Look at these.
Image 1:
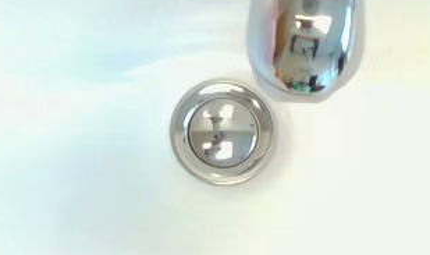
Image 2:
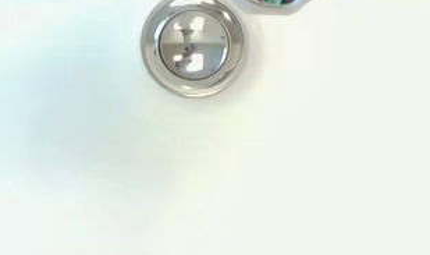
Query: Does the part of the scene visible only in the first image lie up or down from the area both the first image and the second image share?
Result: up
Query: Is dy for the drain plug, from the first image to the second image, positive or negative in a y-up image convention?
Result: positive
